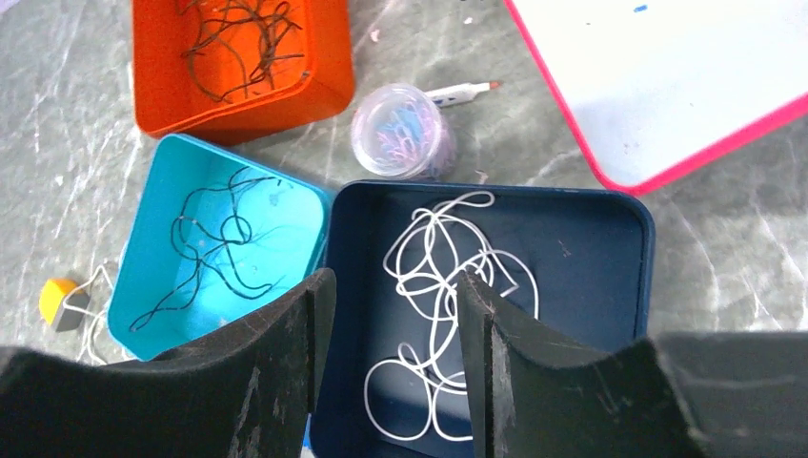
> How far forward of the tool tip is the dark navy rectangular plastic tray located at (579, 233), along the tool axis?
82 mm.
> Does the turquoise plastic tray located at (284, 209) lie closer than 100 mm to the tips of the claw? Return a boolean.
False
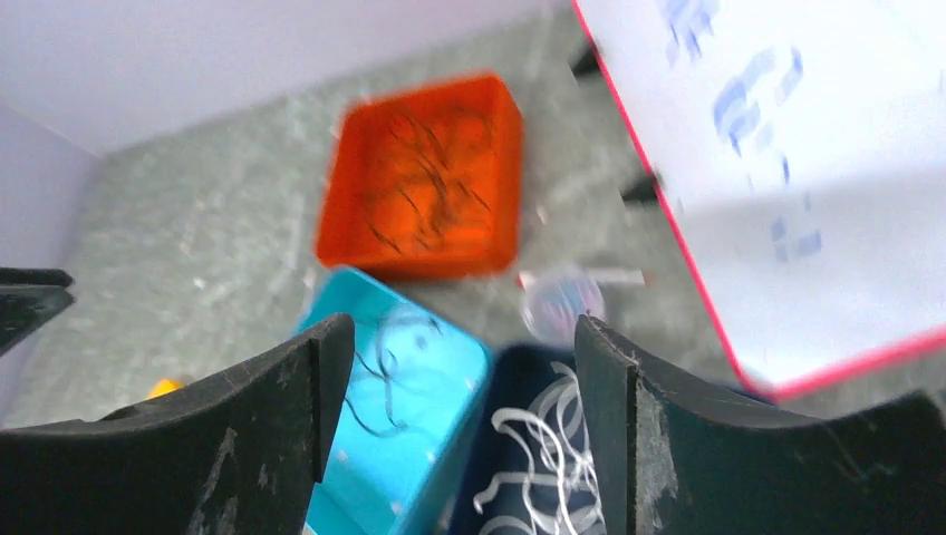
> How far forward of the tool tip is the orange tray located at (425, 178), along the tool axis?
313 mm.
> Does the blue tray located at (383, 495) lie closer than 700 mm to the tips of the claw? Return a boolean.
True
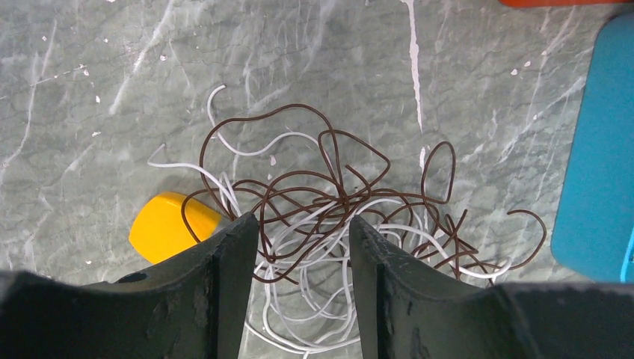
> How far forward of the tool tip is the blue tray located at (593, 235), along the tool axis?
27 mm.
